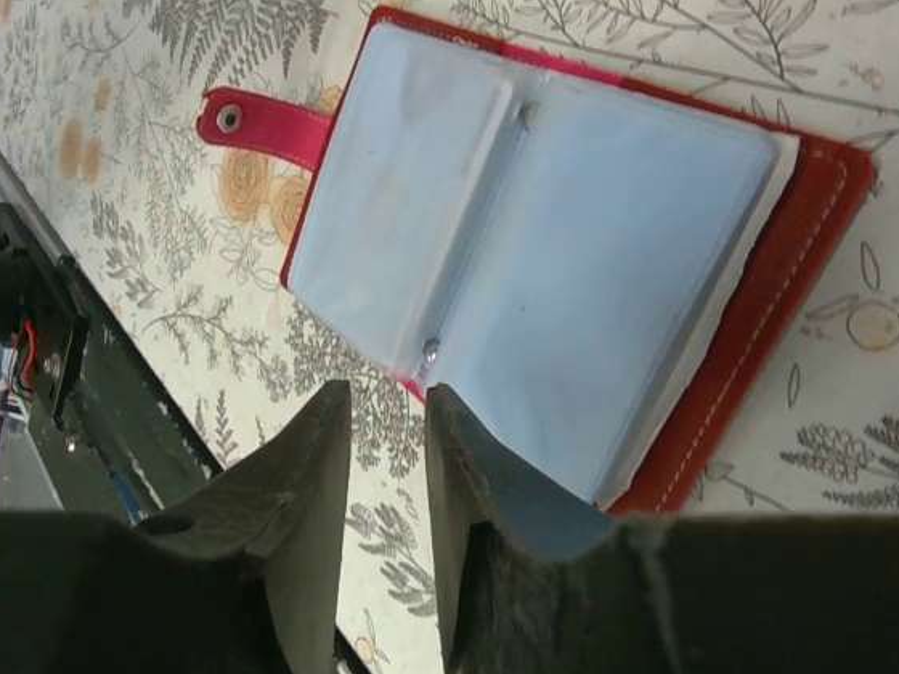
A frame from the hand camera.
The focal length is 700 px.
The gap from the gripper tips to the short red strap is around 13.8 cm.
